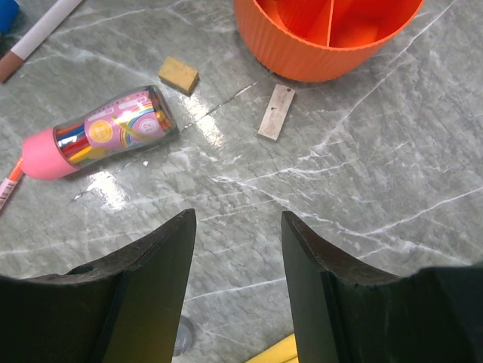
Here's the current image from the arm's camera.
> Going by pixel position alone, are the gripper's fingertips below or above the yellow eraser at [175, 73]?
Below
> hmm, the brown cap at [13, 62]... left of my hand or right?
Left
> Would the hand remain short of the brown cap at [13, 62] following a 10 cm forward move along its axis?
Yes
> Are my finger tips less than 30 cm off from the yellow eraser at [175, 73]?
Yes
